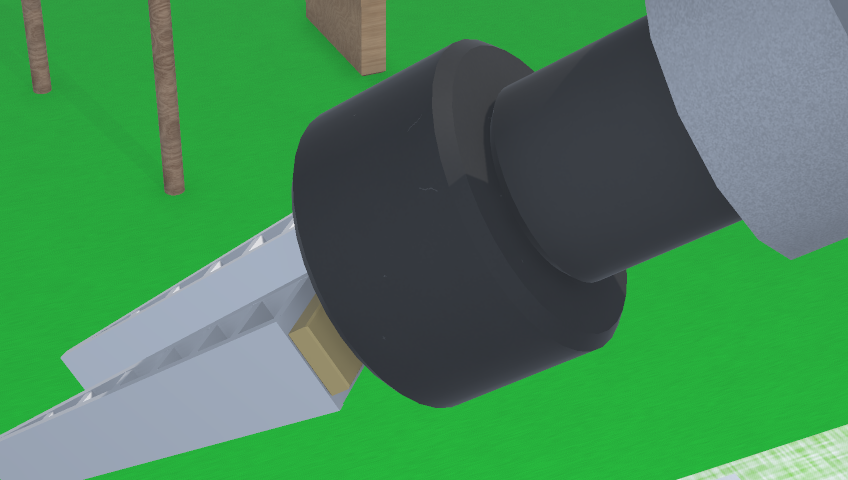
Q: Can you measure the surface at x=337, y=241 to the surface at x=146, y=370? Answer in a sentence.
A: I get 7.9 cm.
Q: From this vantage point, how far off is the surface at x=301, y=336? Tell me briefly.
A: Roughly 36.2 cm from the viewpoint.
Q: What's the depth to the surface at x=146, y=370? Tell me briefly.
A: 40.9 cm or so.
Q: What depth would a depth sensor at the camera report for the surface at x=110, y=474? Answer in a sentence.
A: The depth is 166.5 cm.
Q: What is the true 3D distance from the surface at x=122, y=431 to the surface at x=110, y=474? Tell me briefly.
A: Approximately 129.8 cm.
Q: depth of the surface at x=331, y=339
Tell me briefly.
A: Roughly 36.7 cm.
